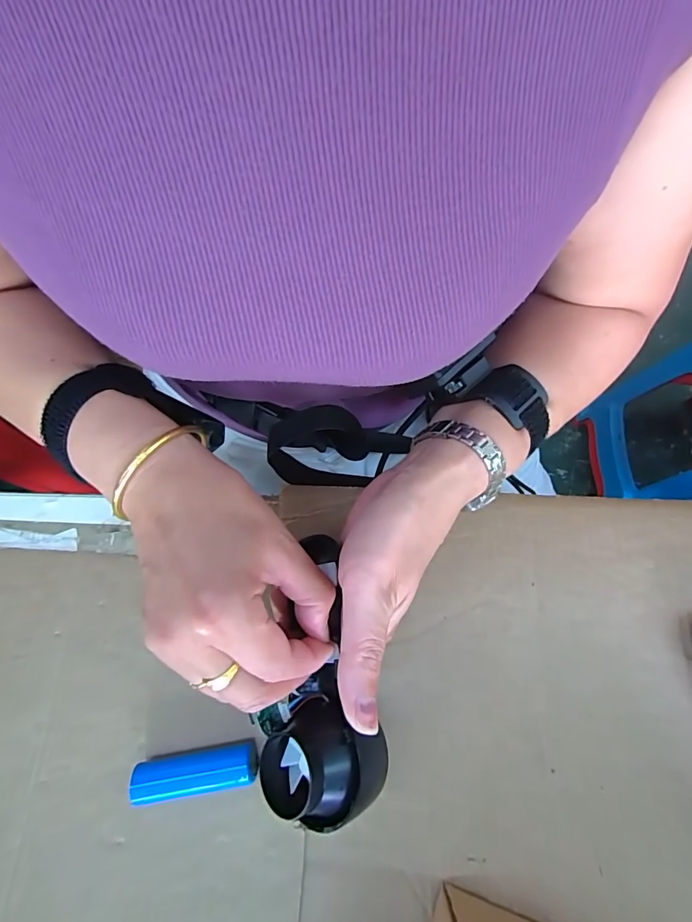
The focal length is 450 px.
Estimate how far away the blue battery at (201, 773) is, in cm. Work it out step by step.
Edges: (128, 786), (257, 761)
Physical size ≈ 8.1 cm
Apparent size = sqrt((257 - 128)^2 + (786 - 761)^2) = 131 px
Distance = focal length * physical size / apparent size = 450 * 8.1 / 131 = 27.8 cm
